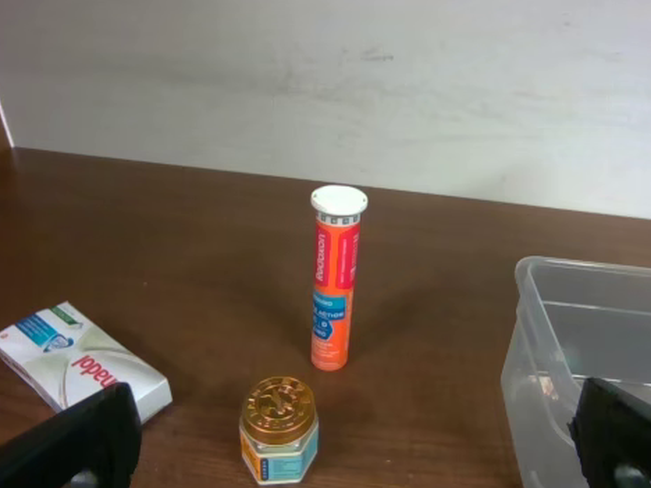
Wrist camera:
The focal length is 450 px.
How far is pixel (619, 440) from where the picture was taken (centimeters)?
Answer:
approximately 7.6 centimeters
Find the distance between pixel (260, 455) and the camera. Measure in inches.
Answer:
approximately 9.5 inches
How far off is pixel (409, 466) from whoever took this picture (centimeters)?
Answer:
approximately 27.0 centimeters
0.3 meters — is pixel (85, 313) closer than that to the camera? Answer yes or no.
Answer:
no
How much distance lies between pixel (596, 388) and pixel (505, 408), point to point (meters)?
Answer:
approximately 0.252 meters
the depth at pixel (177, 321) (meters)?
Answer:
approximately 0.378 meters
